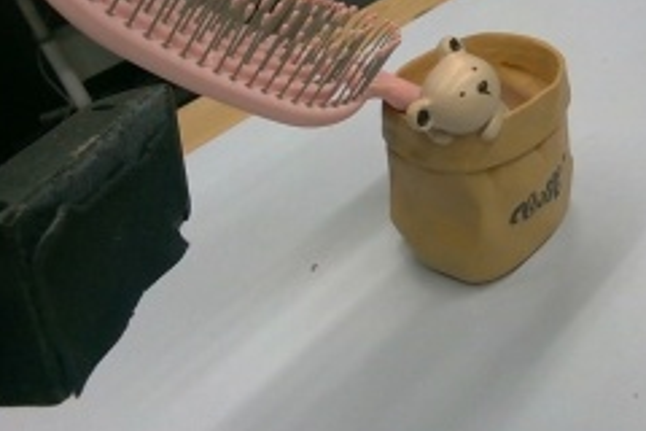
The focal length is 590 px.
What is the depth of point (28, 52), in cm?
140.1
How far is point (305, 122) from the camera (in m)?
0.170
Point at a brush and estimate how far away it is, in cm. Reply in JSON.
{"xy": [238, 36], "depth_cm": 16.1}
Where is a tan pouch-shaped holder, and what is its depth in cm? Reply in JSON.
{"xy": [480, 189], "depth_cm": 21.9}
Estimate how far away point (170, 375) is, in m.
0.239
